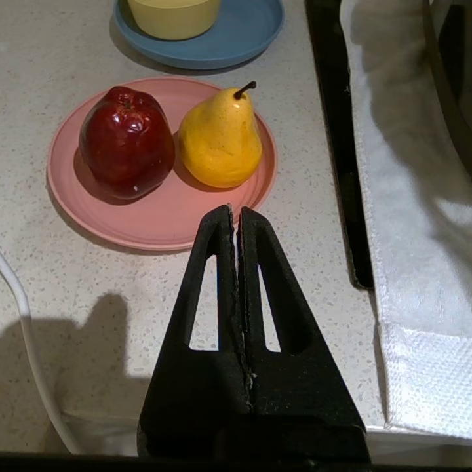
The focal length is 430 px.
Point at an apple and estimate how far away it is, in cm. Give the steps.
Location: (127, 148)
Endpoints: (101, 98), (154, 187)
Size in the image = sqrt((154 - 101)^2 + (187 - 98)^2) = 104 px
Actual size ≈ 8.0 cm
Depth = focal length * actual size / size in the image = 430 * 8.0 / 104 = 33.1 cm
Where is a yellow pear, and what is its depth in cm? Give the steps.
Location: (221, 146)
Endpoints: (215, 94), (224, 187)
Size in the image = sqrt((224 - 215)^2 + (187 - 94)^2) = 93 px
Actual size ≈ 7.7 cm
Depth = focal length * actual size / size in the image = 430 * 7.7 / 93 = 35.6 cm
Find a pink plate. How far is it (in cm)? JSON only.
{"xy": [151, 223], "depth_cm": 35.8}
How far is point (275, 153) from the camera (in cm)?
37.3
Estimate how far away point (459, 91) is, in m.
0.347
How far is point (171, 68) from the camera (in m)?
0.478
